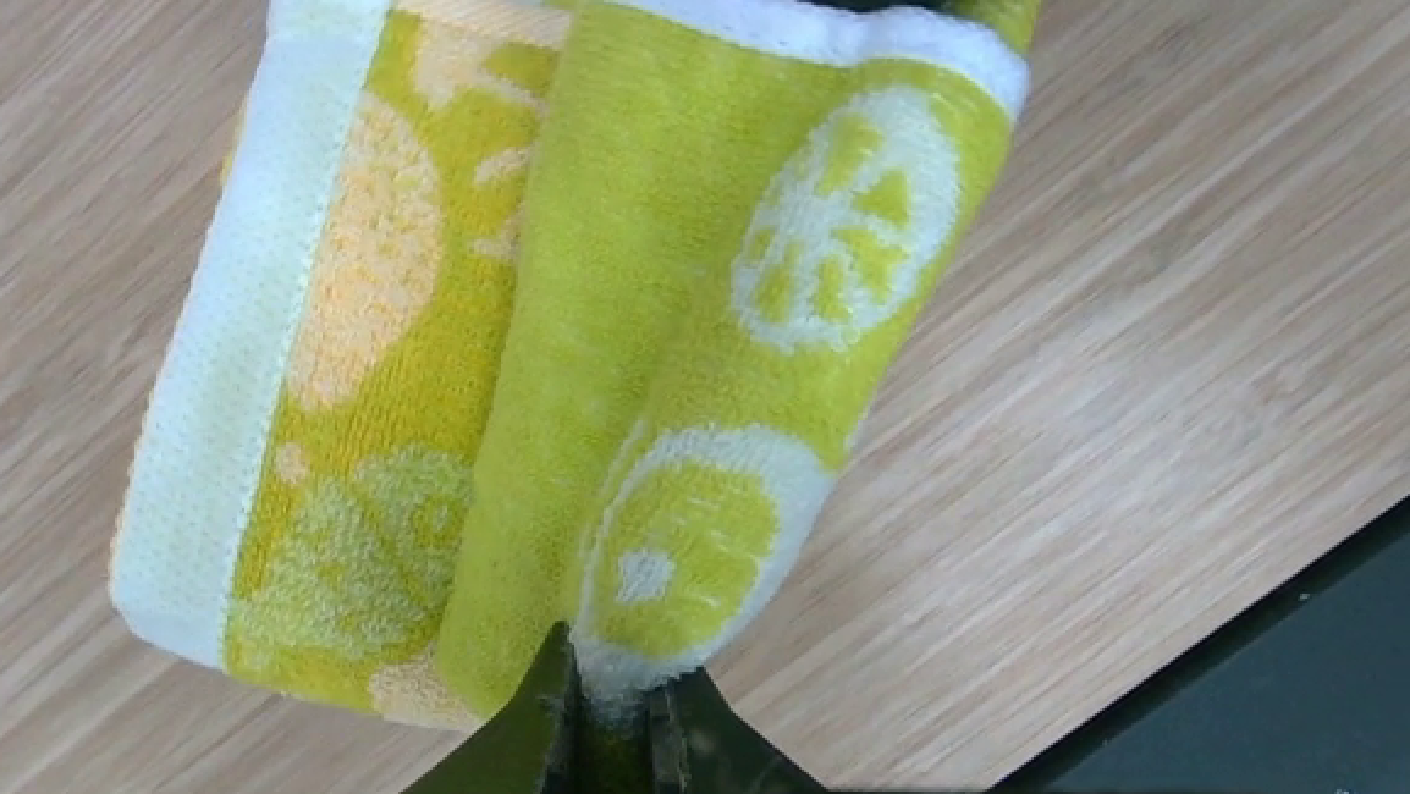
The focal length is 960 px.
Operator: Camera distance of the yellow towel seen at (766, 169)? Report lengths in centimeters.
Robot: The camera is 13.1 centimeters from the yellow towel seen at (766, 169).
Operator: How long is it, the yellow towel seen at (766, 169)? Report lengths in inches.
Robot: Looks like 3.6 inches.
